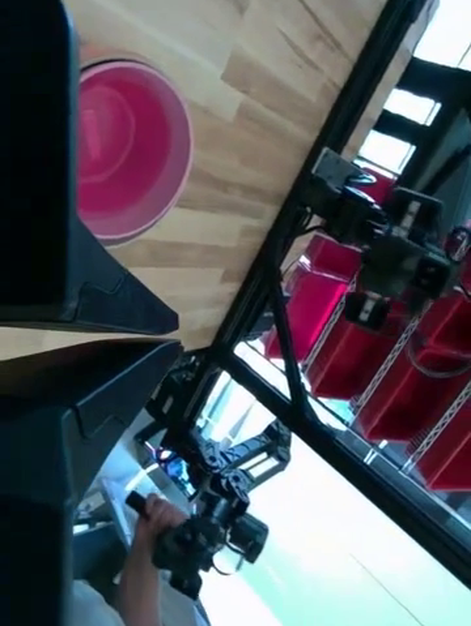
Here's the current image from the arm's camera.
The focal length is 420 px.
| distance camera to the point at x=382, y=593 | 2.76 m |
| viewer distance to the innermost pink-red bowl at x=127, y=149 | 0.41 m |
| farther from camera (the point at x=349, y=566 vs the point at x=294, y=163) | the point at x=349, y=566 |
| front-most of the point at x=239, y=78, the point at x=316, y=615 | the point at x=239, y=78 |
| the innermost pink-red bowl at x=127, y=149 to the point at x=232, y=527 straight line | 0.75 m |
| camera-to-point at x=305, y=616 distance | 2.92 m |
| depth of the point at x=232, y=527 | 0.86 m |
